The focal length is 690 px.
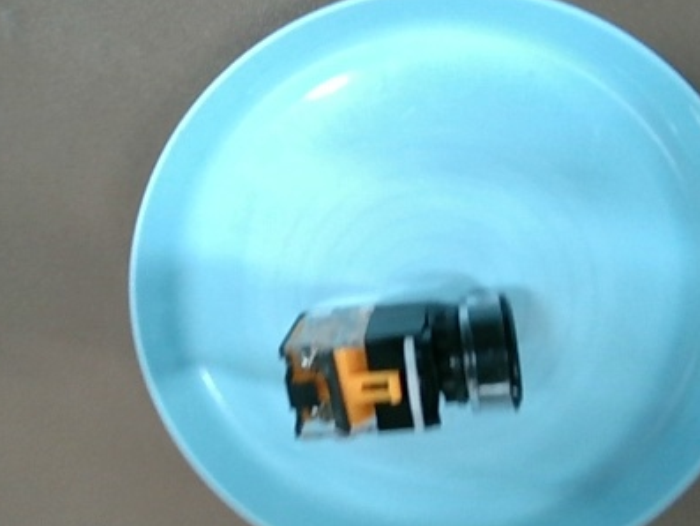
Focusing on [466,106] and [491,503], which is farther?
[491,503]

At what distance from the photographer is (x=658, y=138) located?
189 mm

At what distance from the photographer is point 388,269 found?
0.213 metres

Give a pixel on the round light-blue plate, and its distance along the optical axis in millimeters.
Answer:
(224, 145), 205 millimeters

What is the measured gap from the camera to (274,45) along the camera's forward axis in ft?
0.620

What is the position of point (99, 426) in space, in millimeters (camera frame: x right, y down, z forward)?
(-92, 60, 248)

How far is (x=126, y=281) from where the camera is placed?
23.2 cm

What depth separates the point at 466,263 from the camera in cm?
21.0

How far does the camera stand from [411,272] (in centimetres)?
21.3

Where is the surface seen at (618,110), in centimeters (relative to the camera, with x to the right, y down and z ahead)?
(7.4, -4.2, 19.0)

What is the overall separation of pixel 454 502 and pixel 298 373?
8.1 cm

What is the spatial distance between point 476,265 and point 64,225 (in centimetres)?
13.6

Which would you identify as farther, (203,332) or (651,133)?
(203,332)

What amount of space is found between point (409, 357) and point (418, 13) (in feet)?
0.303

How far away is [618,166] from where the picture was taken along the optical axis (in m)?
0.195

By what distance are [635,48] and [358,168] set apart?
0.081 meters

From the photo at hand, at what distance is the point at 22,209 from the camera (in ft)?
0.755
